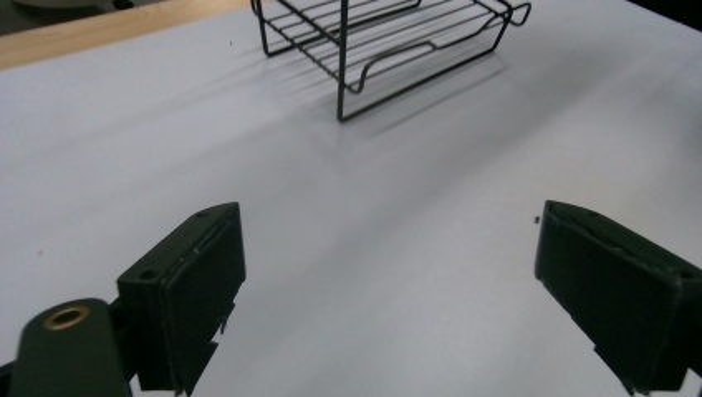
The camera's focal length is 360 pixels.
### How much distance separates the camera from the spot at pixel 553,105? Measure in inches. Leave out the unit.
12.3

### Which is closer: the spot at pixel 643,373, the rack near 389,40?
spot at pixel 643,373

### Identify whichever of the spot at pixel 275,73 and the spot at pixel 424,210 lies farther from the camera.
spot at pixel 275,73

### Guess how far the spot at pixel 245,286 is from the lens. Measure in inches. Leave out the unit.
7.5

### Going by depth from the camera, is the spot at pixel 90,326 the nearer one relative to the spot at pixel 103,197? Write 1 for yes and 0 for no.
1

